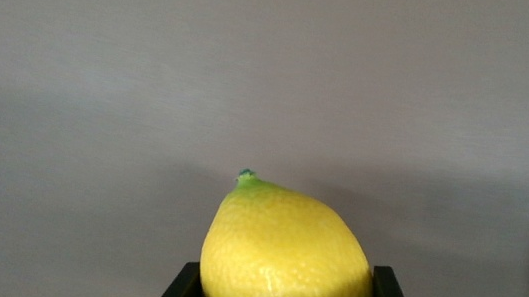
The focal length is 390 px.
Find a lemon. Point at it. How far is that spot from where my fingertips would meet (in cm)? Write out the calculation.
Where the fingertips would meet: pixel (288, 291), depth ≈ 16.4 cm
Lemon: pixel (286, 276), depth ≈ 12.8 cm
Forward = object depth - fingertip depth = 12.8 - 16.4 = -3.6 cm
Right of the fingertips ≈ 0.2 cm
Down from the fingertips ≈ -1.9 cm
Total distance = √(forward² + right² + down²) = √((-3.6)² + 0.2² + (-1.9)²) = 4.1 cm
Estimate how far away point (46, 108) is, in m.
0.231
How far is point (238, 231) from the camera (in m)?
0.140
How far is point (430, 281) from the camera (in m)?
0.247
